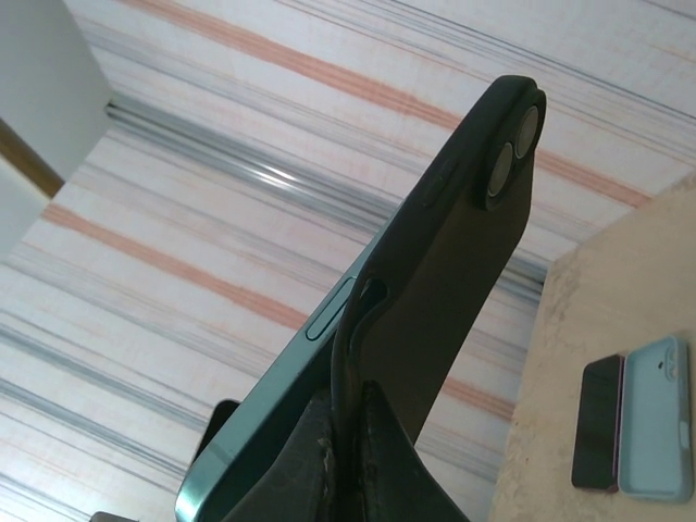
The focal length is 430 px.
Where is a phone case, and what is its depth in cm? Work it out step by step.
Position in the image: (656, 472)
Opposite edges: (655, 342), (655, 499)
Span in pixels = 499 - 342 = 157 px
Real span ≈ 15.0 cm
Depth = focal length × real span / span in pixels = 430 × 15.0 / 157 = 41.1 cm
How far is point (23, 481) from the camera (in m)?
0.657
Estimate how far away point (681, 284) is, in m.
0.449
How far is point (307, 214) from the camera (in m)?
0.862
